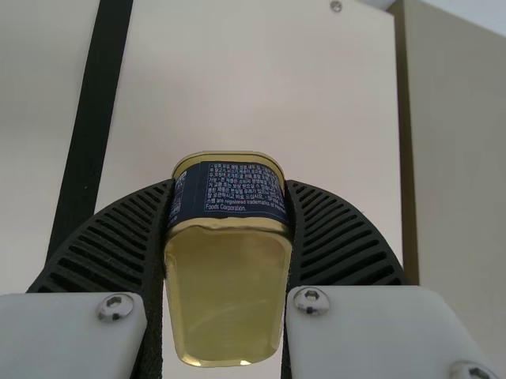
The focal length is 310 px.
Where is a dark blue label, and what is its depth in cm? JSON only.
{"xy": [218, 189], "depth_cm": 10.5}
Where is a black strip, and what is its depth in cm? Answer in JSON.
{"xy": [88, 144], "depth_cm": 23.2}
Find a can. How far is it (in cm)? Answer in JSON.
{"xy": [229, 245], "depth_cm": 9.7}
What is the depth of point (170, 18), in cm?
27.3
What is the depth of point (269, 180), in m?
0.11
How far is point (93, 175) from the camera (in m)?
0.23
